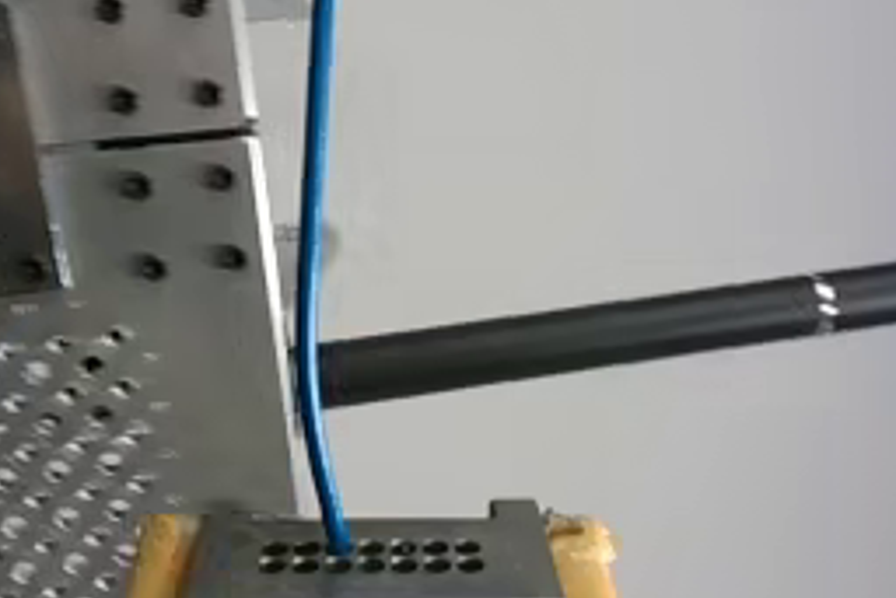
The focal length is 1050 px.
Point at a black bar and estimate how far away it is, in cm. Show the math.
Pixel: (453, 358)
Endpoints: (707, 292), (715, 348)
Apparent size = sqrt((715 - 707)**2 + (348 - 292)**2) = 57 px
Actual size ~ 2.5 cm
Depth = focal length * actual size / apparent size = 1050 * 2.5 / 57 = 46.1 cm
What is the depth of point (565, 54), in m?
0.432
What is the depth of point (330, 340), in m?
0.444
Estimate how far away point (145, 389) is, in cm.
40.1
